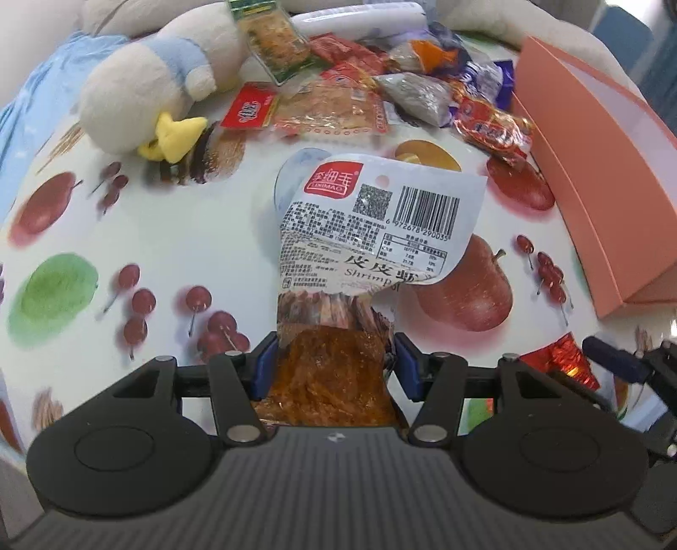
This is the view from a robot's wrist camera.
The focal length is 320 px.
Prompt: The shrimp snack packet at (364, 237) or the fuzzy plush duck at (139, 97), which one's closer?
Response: Looks like the shrimp snack packet.

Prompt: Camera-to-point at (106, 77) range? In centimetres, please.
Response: 16.5 cm, roughly.

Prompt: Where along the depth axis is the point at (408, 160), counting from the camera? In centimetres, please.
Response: Approximately 27.9 cm.

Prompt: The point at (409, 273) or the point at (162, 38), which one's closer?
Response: The point at (409, 273) sits closer.

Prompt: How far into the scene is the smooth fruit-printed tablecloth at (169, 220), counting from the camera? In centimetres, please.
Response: About 22.3 cm.

